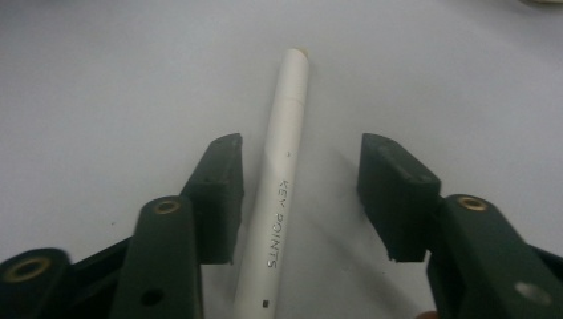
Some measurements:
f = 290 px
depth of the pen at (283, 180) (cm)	10
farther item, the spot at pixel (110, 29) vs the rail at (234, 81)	No rail in this image.
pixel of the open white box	No open white box visible.
